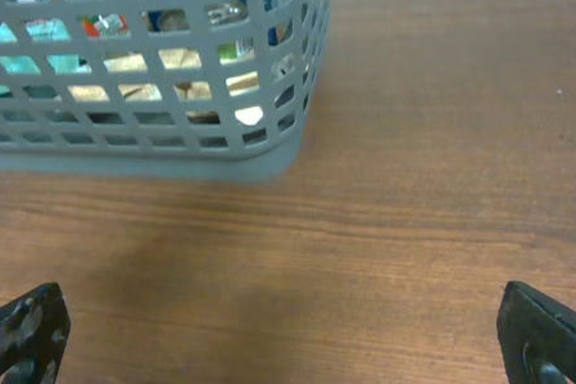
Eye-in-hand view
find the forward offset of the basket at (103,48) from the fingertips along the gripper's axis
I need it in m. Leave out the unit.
0.159
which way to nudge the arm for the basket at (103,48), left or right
left
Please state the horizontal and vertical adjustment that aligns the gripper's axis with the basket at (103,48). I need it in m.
0.102 to the left, 0.028 up
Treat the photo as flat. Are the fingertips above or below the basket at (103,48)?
below
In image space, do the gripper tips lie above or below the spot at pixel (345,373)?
above
